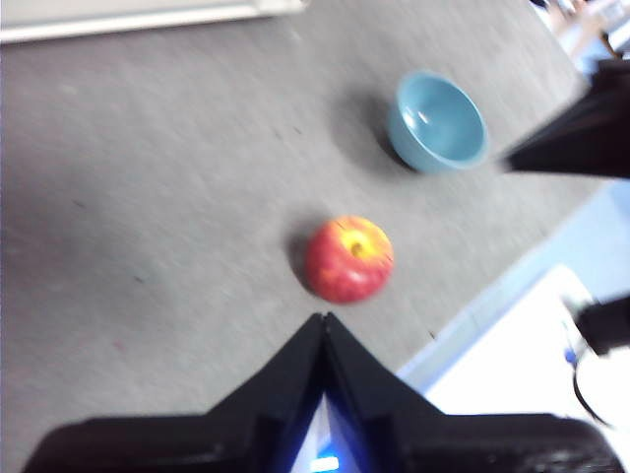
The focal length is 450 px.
**Question:** left or right of the gripper, the apple seen at <349, 258>?
(A) left (B) right
**Answer:** B

**Question:** what depth is the apple seen at <349, 258> at
(A) 3.720 meters (B) 1.742 meters (C) 0.816 meters (D) 0.382 meters
**Answer:** D

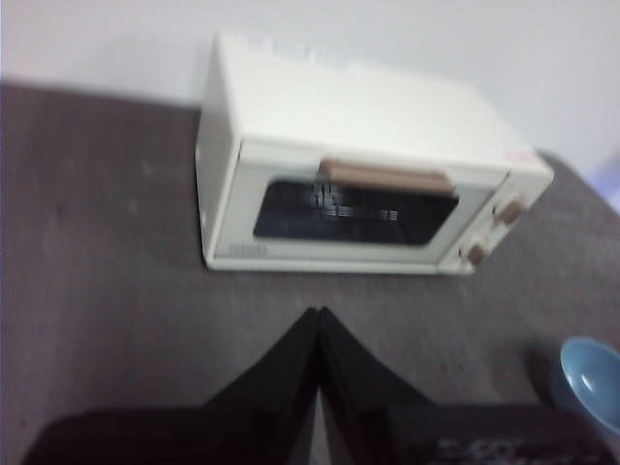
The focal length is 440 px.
**Question:** left or right of the gripper, the oven seen at <358, 174>?
(A) right (B) left
**Answer:** A

**Question:** what depth is the oven seen at <358, 174> at
(A) 0.389 meters (B) 0.208 meters
**Answer:** A

